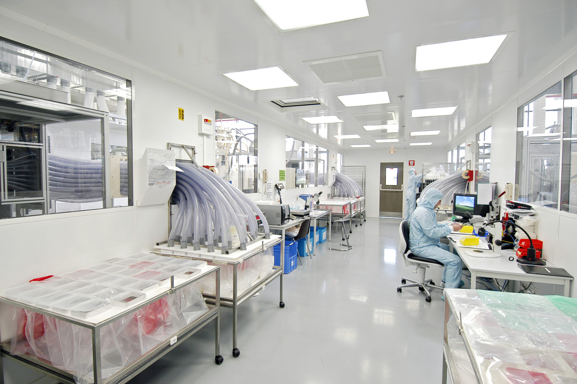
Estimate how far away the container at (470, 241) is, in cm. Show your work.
Endpoints: (459, 241), (479, 240)
Real span ≈ 22.8 cm
Apparent span = √((479 − 459)² + (241 − 240)²) = 20 px
Focal length ≈ 290 px
Distance from the camera = focal length × real span ÷ apparent span = 290 × 22.8 ÷ 20 = 330.6 cm
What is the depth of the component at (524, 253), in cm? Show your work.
Endpoints: (515, 252), (541, 253)
Real span ≈ 23.8 cm
Apparent span = √((541 − 515)² + (253 − 252)²) = 26 px
Distance from the camera = focal length × real span ÷ apparent span = 290 × 23.8 ÷ 26 = 265.5 cm
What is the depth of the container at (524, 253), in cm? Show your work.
Endpoints: (515, 252), (541, 253)
Real span ≈ 23.8 cm
Apparent span = √((541 − 515)² + (253 − 252)²) = 26 px
Distance from the camera = focal length × real span ÷ apparent span = 290 × 23.8 ÷ 26 = 265.5 cm
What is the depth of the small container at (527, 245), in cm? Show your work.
Endpoints: (518, 243), (542, 245)
Real span ≈ 22.9 cm
Apparent span = √((542 − 518)² + (245 − 243)²) = 24 px
Distance from the camera = focal length × real span ÷ apparent span = 290 × 22.9 ÷ 24 = 276.7 cm
